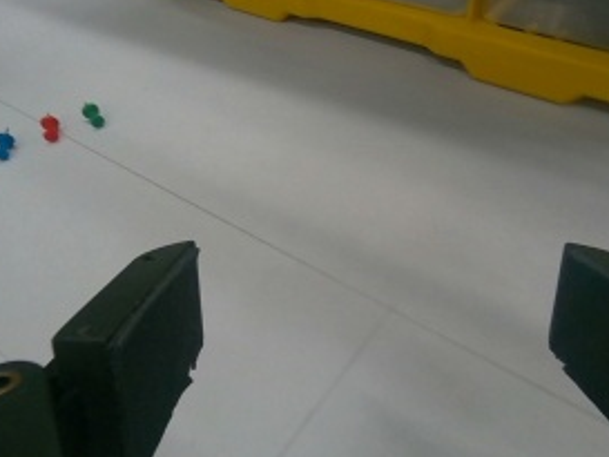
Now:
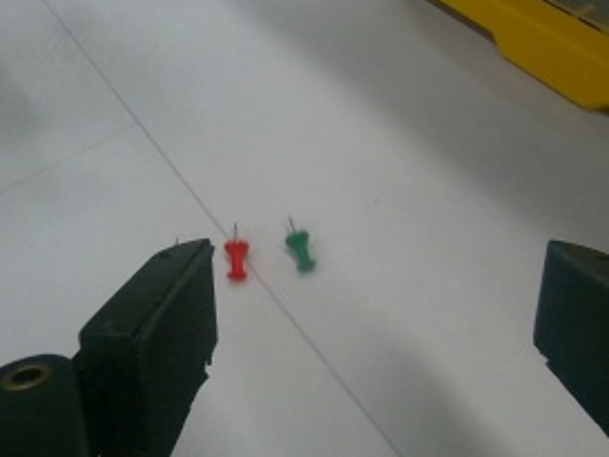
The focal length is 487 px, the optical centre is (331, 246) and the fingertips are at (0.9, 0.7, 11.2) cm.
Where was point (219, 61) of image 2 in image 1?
[32, 44]
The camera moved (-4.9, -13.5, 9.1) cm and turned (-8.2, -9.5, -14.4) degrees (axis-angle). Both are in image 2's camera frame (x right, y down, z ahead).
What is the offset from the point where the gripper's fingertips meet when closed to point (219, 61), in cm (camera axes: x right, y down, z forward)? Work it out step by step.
Match in image 1: (32, 44)
Lens distortion: small
Without the rotation = (32, 44) rotated by (8.2, 9.5, 14.4) degrees = (181, -84)
Shift in y = -84 - 61 = -145 px
Pixels from centre = -84 - 246 = -330 px
Depth = (focal length · move down - pixels from centre · move ahead) / shift = (487 · (-13.5) - (-330) · 9.1) / (-145) = (-6574.5 - (-3003)) / (-145) = -3571.5 / (-145) = 24.6 cm
Right of the camera = (x - centre x) · depth / focal length = (219 - 331) · 24.6 / 487 = -5.7 cm
Down from the camera = (y - centre y) · depth / focal length = (61 - 246) · 24.6 / 487 = -9.3 cm
From the fingertips = (right, down, depth) - fingertips = (-5.7, -9.3, 24.6) - (0.9, 0.7, 11.2) = (-6.6, -10.0, 13.4) cm
Is that point where the fingertips would close? no
